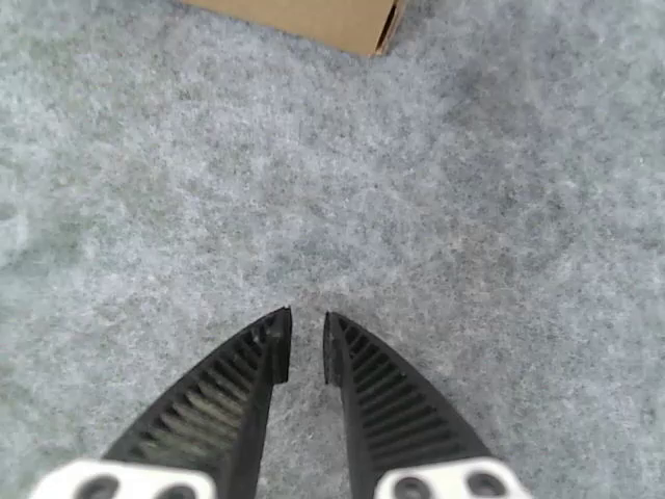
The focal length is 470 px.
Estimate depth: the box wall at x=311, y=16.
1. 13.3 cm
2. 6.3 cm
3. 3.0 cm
1.
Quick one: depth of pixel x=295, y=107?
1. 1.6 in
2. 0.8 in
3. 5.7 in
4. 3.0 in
3.
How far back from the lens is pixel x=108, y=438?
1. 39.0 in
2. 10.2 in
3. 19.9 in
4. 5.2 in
4.
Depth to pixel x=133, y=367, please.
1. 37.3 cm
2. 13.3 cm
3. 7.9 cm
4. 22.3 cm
2.
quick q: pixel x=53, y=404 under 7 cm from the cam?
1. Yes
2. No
2.
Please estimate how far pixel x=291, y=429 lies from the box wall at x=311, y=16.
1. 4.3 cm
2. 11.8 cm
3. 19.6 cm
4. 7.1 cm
2.
